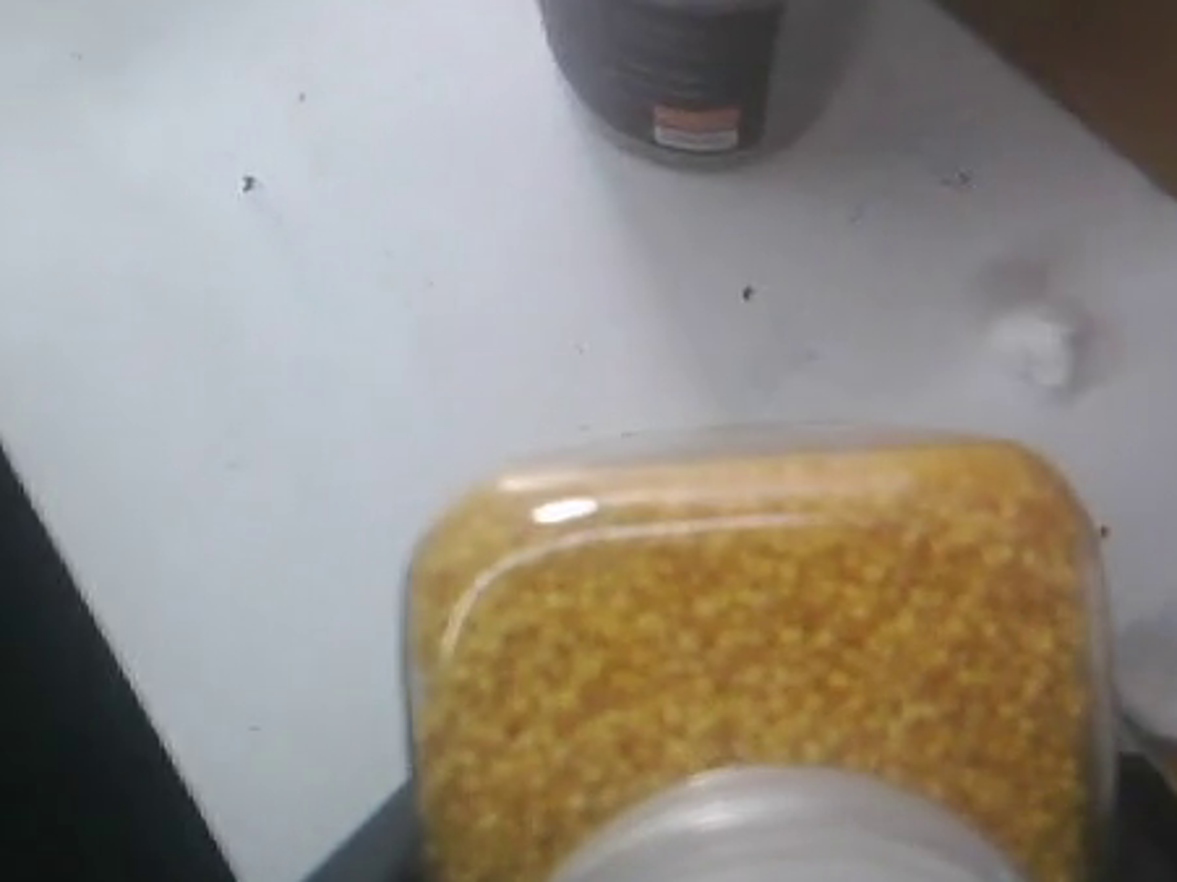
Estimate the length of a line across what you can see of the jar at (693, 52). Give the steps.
Actual size ≈ 5.9 cm
Edges: (554, 52), (846, 52)
Apparent size = 846 − 554 = 292 px
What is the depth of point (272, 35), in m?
0.31
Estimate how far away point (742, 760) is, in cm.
9.2
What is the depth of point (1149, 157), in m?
0.31
